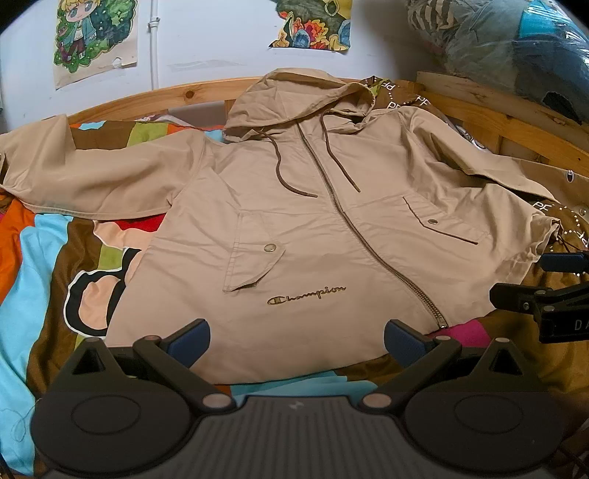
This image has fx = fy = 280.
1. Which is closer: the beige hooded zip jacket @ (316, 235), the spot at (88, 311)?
The spot at (88, 311).
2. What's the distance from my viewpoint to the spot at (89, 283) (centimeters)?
25.9 centimeters.
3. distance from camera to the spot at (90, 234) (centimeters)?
30.3 centimeters.
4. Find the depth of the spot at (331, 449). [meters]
0.044 meters.
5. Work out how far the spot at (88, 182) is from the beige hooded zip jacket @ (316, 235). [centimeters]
35.2 centimeters.
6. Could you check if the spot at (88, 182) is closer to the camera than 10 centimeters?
Nope.
